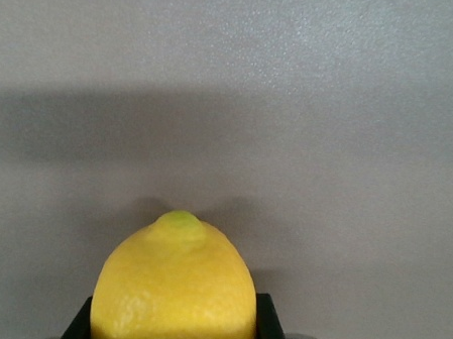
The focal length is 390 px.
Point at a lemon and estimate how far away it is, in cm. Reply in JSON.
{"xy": [174, 312], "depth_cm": 12.8}
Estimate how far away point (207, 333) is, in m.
0.127
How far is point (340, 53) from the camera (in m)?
0.156
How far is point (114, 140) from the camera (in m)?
0.165
